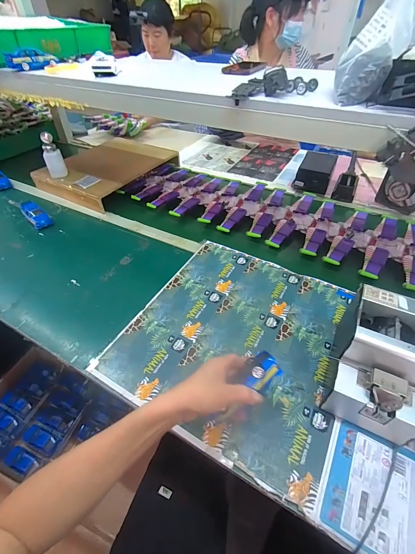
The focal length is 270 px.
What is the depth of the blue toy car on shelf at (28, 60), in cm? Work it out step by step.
Endpoints: (5, 63), (58, 58)
Real size ≈ 14.2 cm
Size in pixels = √((58 - 5)² + (63 - 58)²) = 53 px
Distance from the camera = focal length × real size / size in pixels = 270 × 14.2 / 53 = 72.3 cm
